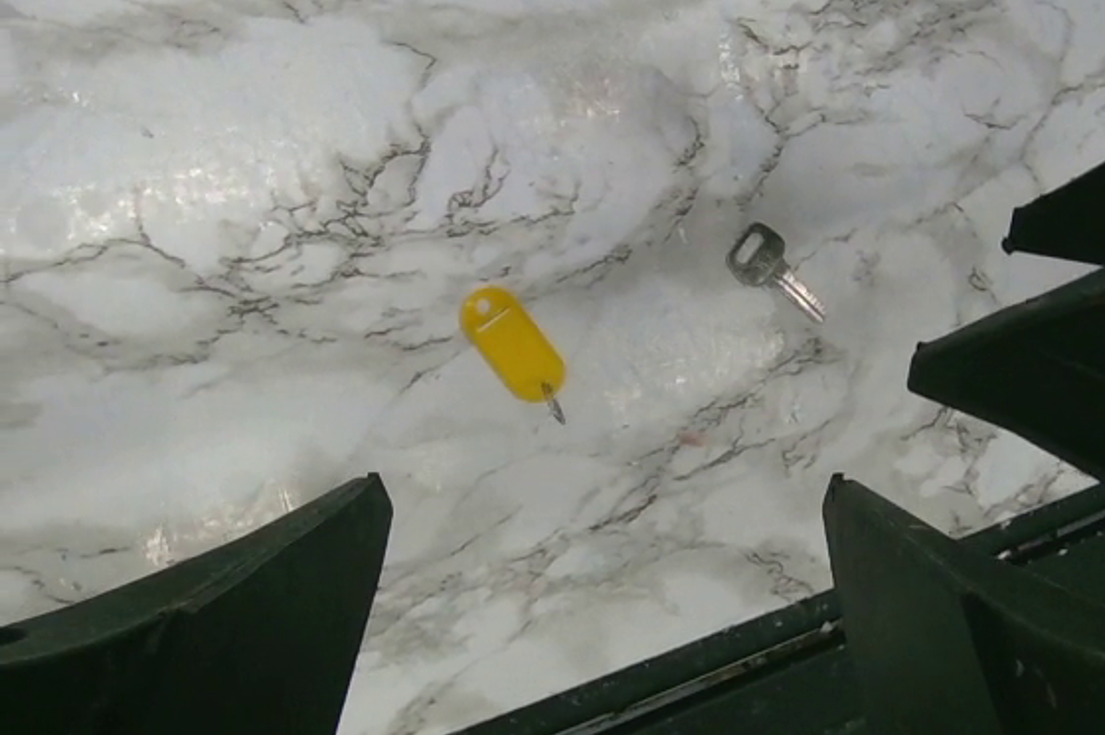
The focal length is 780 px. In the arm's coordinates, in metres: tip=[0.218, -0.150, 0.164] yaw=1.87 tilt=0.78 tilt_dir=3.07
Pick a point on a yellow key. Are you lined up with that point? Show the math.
Yellow key: pixel (499, 326)
Going straight down, the gripper lands at: (485, 389)
Error right in the image ≈ 0.006 m
Error up in the image ≈ 0.023 m
Image right, in the arm's axes = (cos(yaw), sin(yaw)) = (cos(1.87), sin(1.87)) = (-0.295, 0.956)
Image up, in the arm's axes = (-sin(yaw), cos(yaw)) = (-0.956, -0.295)
Move = error right * image right + error up * image up = 0.006 * (-0.295, 0.956) + 0.023 * (-0.956, -0.295) = (-0.024, -0.001) m
Goal = tip + move = (0.218, -0.150) + (-0.024, -0.001) = (0.194, -0.151) m
Distance to move = sqrt((-0.024)^2 + (-0.001)^2) = 0.024 m
Lined up (within 0.02 m)? 0.024 >= 0.02, so no
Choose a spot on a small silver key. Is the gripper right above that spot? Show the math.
Small silver key: pixel (758, 263)
Going straight down, the gripper lands at: (485, 389)
Error right in the image ≈ 0.113 m
Error up in the image ≈ 0.046 m
Image right, in the arm's axes = (cos(yaw), sin(yaw)) = (cos(1.87), sin(1.87)) = (-0.295, 0.956)
Image up, in the arm's axes = (-sin(yaw), cos(yaw)) = (-0.956, -0.295)
Move = error right * image right + error up * image up = 0.113 * (-0.295, 0.956) + 0.046 * (-0.956, -0.295) = (-0.077, 0.094) m
Goal = tip + move = (0.218, -0.150) + (-0.077, 0.094) = (0.141, -0.056) m
Distance to move = sqrt((-0.077)^2 + 0.094^2) = 0.122 m
Lined up (within 0.02 m)? 0.122 >= 0.02, so no
